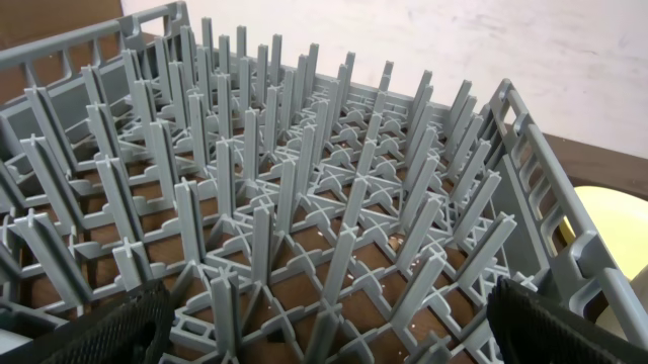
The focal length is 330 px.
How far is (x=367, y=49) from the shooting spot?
55.5cm

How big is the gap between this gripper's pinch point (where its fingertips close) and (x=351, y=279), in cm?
18.6

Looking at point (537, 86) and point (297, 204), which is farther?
point (537, 86)

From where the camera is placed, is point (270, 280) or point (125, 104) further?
point (125, 104)

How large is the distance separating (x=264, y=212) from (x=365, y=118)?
12.22 inches

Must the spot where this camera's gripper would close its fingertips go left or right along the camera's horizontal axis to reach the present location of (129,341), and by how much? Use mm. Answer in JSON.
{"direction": "left", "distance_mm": 47}

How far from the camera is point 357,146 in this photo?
1.377 ft

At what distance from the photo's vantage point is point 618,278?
18.8 cm

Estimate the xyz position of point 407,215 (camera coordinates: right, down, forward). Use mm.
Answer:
(78, 32, 317)

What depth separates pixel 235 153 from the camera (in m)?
0.347

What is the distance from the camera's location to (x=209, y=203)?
1.029ft

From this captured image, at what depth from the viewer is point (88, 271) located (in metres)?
0.246

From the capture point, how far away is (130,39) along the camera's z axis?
1.312 feet

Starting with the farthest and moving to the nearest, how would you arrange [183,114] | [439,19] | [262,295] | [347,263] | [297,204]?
1. [439,19]
2. [183,114]
3. [297,204]
4. [262,295]
5. [347,263]

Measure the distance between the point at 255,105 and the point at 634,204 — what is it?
506mm

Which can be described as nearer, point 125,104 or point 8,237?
point 8,237

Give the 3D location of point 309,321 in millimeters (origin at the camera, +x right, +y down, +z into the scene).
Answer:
(-13, 102, 242)

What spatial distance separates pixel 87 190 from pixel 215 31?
420 mm

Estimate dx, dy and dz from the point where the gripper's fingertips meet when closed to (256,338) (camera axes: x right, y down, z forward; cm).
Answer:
(-4.7, 7.3, 12.8)

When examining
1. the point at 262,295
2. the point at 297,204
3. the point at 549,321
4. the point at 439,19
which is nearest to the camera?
the point at 549,321

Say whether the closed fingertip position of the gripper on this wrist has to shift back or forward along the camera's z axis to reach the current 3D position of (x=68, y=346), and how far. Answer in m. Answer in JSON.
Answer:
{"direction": "back", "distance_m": 0.034}

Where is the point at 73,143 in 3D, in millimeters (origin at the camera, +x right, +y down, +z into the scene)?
(-262, -41, 337)

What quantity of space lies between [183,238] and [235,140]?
6.68 inches

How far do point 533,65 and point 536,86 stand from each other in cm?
3.7

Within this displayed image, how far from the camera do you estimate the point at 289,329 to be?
0.745 ft

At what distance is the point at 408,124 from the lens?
1.597 ft

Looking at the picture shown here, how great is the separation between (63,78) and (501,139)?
1.592 feet
